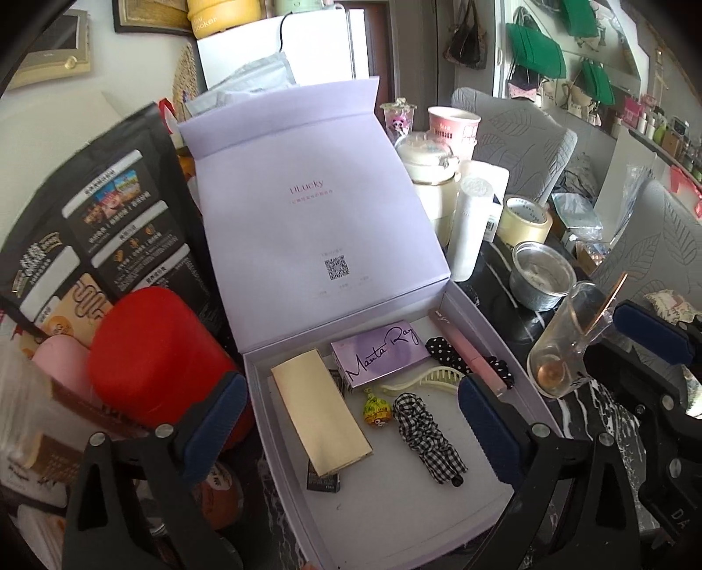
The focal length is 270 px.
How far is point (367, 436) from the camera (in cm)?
22.6
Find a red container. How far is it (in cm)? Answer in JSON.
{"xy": [153, 360], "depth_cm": 12.9}
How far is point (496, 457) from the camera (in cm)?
6.9
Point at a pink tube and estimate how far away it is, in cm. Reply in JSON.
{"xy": [465, 350], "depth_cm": 23.2}
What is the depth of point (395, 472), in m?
0.201
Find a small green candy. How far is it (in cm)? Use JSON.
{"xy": [374, 407], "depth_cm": 22.1}
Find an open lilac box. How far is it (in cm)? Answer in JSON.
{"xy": [455, 504], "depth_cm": 17.4}
